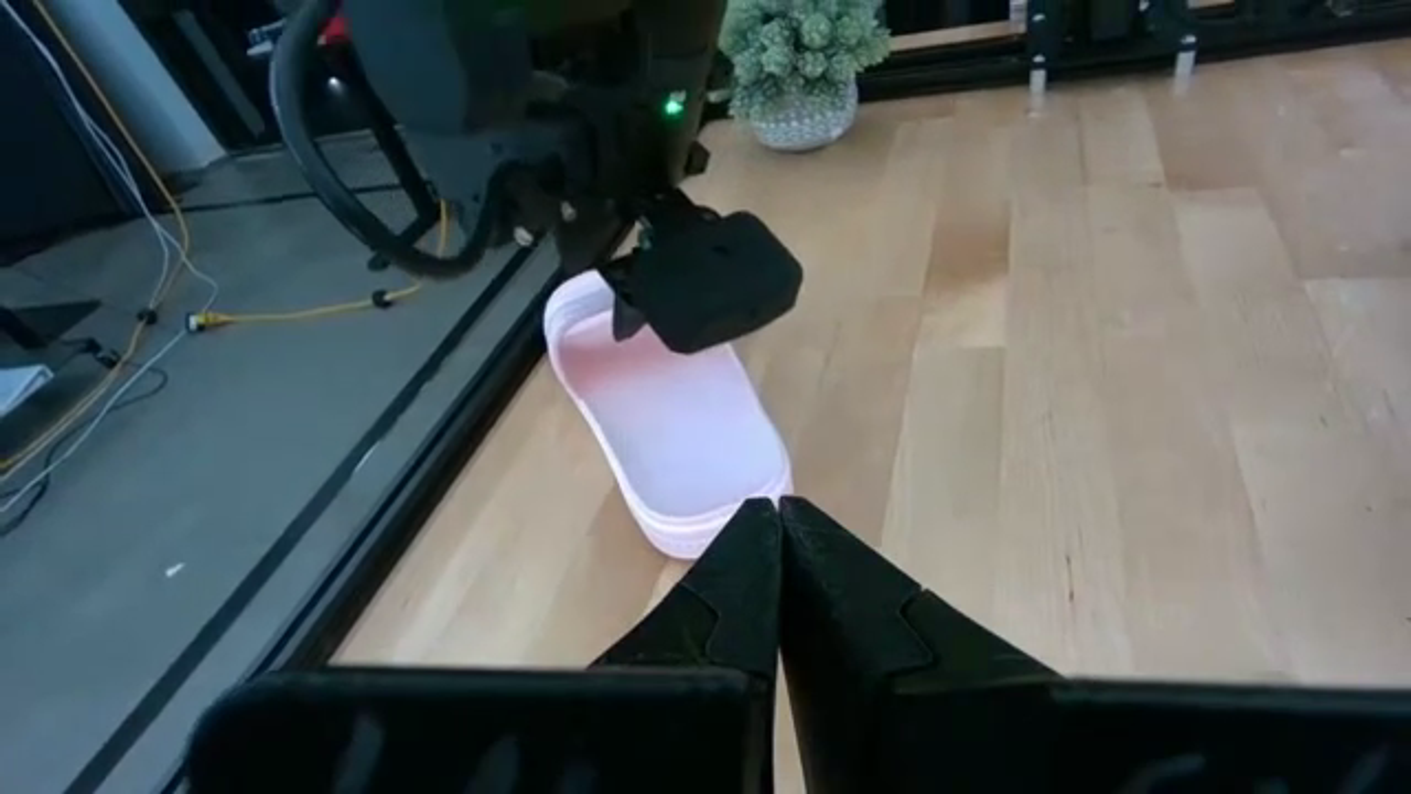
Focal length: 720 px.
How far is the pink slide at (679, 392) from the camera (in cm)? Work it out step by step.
Actual size ≈ 8.6 cm
Opposite edges: (598, 437), (738, 361)
Size in the image = √((738 - 598)² + (437 - 361)²) = 159 px
Depth = focal length × actual size / size in the image = 720 × 8.6 / 159 = 38.9 cm
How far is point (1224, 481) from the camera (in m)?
0.294
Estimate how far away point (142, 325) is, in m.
3.002
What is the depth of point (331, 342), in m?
2.487
